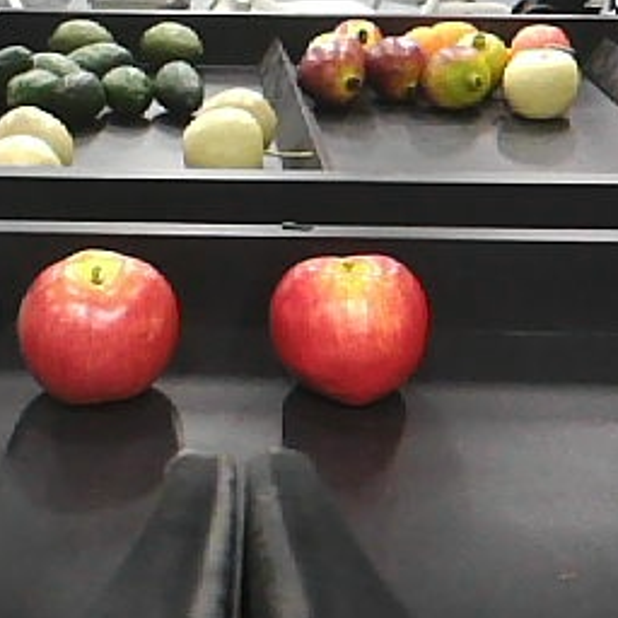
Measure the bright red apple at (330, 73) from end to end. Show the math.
Real size ≈ 7.9 cm
Opposite edges: (330, 39), (330, 105)
Apparent size = 105 − 39 = 66 px
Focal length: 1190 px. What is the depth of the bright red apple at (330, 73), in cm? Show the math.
Depth = focal length × real size / apparent size = 1190 × 7.9 / 66 = 142.4 cm
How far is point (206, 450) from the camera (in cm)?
68.3
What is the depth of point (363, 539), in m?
0.60
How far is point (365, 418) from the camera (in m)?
0.72
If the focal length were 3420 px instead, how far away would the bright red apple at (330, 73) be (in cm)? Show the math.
Depth = focal length × real size / apparent size = 3420 × 7.9 / 66 = 409.4 cm
